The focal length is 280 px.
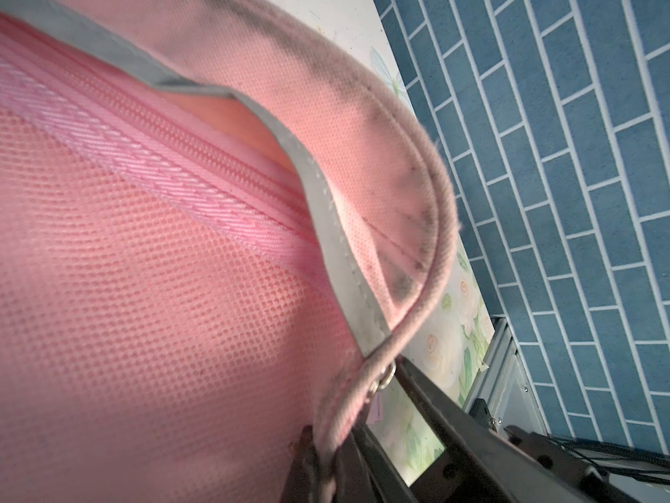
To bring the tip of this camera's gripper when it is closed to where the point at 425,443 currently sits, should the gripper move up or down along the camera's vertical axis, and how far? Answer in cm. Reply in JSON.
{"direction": "down", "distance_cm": 15.7}

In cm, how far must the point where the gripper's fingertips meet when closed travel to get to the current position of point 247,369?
3.3

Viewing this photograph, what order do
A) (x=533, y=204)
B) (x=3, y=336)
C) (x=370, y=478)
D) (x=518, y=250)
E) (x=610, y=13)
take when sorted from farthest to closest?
(x=518, y=250)
(x=533, y=204)
(x=610, y=13)
(x=370, y=478)
(x=3, y=336)

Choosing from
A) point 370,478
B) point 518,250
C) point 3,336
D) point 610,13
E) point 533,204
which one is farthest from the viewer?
point 518,250

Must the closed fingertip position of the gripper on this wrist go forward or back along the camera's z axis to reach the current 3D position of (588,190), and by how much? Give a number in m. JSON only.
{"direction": "forward", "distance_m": 0.367}

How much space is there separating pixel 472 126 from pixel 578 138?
150 mm

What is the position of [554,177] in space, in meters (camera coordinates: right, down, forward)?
(0.351, -0.108, 0.477)

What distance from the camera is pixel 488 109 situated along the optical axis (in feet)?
1.66

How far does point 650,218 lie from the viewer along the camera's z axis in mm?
425

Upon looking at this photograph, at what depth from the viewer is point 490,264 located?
0.58 m

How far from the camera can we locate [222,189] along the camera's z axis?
86 mm

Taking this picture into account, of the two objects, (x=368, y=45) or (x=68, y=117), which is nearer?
(x=68, y=117)

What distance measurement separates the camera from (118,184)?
8.0cm

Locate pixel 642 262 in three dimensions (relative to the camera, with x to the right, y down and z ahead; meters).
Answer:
(0.461, 0.016, 0.444)

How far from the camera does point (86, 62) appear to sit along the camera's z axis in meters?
0.08

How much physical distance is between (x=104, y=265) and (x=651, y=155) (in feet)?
1.98

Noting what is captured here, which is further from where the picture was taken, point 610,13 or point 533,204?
point 533,204

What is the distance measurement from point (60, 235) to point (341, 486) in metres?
0.09

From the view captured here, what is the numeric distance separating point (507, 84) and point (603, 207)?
0.23 metres

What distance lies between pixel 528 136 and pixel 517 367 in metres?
0.41

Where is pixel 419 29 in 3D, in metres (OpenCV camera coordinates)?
(0.148, -0.363, 0.537)

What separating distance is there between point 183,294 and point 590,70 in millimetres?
573

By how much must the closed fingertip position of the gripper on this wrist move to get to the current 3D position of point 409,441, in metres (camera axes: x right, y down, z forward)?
(0.090, 0.144, 0.219)

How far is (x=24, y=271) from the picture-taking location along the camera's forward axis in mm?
67

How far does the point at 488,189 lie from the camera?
0.54 meters

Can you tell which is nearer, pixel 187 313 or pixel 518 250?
pixel 187 313

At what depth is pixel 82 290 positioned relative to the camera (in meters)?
0.07
